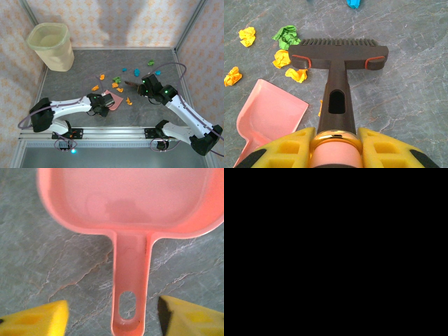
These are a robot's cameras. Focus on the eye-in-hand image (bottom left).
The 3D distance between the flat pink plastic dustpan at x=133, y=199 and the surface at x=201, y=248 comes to 3.1 inches.
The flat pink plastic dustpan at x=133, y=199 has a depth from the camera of 4.8 inches.
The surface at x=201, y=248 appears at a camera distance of 5.0 inches.
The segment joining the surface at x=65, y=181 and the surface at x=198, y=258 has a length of 5.6 inches.
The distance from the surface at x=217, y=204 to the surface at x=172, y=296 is 3.6 inches.
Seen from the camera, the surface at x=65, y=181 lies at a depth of 4.8 inches.
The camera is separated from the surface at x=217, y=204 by 4.4 inches.
